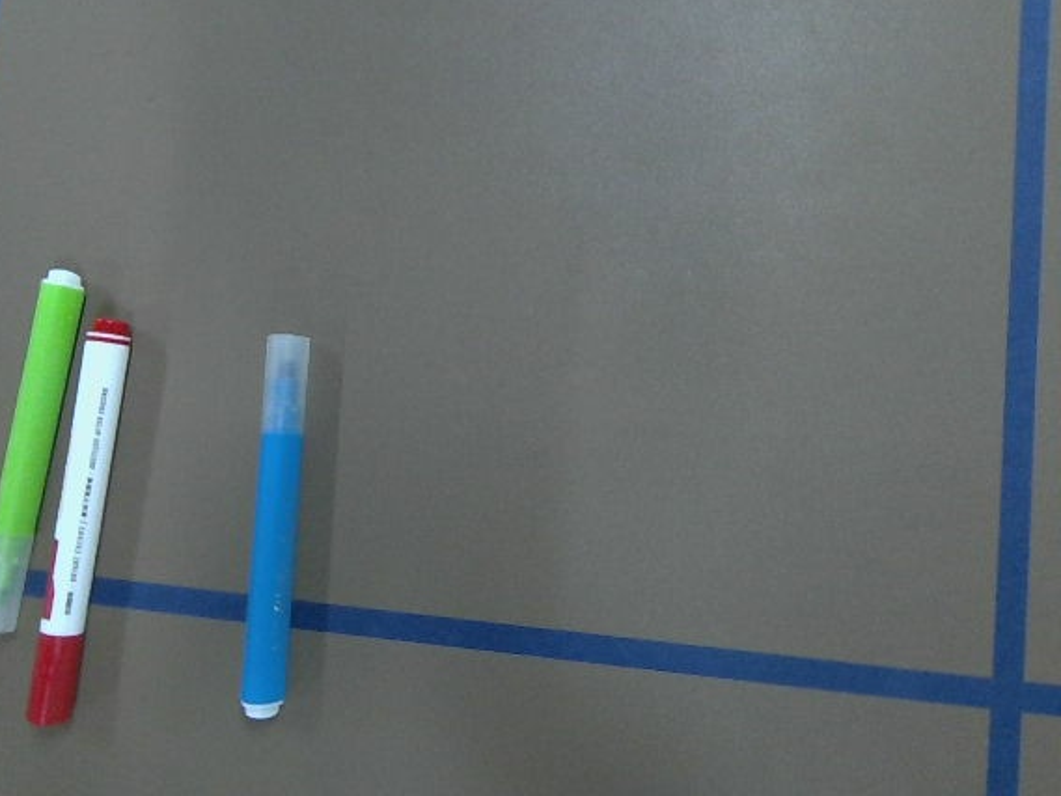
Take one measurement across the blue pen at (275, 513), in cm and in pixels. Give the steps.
Actual size ≈ 13.4 cm
Edges: (261, 719), (289, 334)
Size in pixels = sqrt((289 - 261)^2 + (719 - 334)^2) = 386 px
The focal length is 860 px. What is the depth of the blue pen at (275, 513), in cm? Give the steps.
Distance from the camera = focal length * actual size / size in pixels = 860 * 13.4 / 386 = 29.9 cm
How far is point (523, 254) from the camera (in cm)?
31.7
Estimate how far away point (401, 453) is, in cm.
31.4
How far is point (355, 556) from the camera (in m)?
0.311
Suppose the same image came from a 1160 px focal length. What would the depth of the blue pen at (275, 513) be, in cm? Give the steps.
Distance from the camera = focal length * actual size / size in pixels = 1160 * 13.4 / 386 = 40.3 cm
